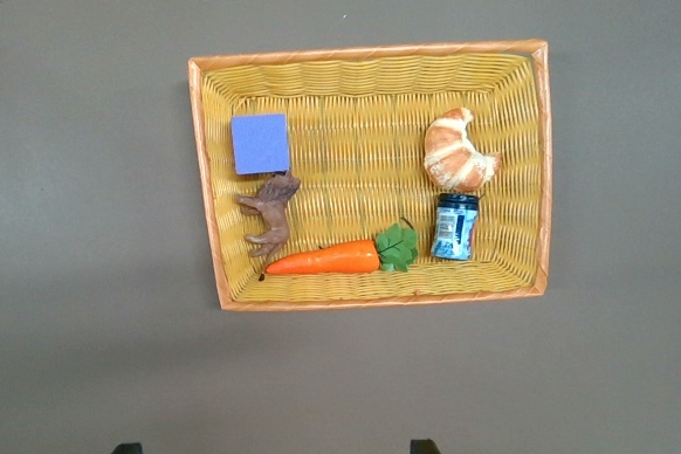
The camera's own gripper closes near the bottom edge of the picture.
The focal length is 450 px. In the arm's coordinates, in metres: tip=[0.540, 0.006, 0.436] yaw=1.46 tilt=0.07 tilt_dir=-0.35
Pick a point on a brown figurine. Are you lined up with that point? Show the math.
Brown figurine: pixel (268, 204)
Where the gripper would land: (302, 268)
Error right in the picture ≈ -0.040 m
Error up in the picture ≈ 0.081 m
Picture right, in the arm's axes = (cos(yaw), sin(yaw)) = (cos(1.46), sin(1.46)) = (0.111, 0.994)
Picture up, in the arm's axes = (-sin(yaw), cos(yaw)) = (-0.994, 0.111)
Move = error right × picture right + error up × picture up = -0.040 × (0.111, 0.994) + 0.081 × (-0.994, 0.111) = (-0.085, -0.031) m
Target = tip + move = (0.540, 0.006) + (-0.085, -0.031) = (0.455, -0.025) m
Distance to move = √((-0.085)² + (-0.031)²) = 0.090 m
Lined up (within 0.02 m)? 0.090 ≥ 0.02, so no
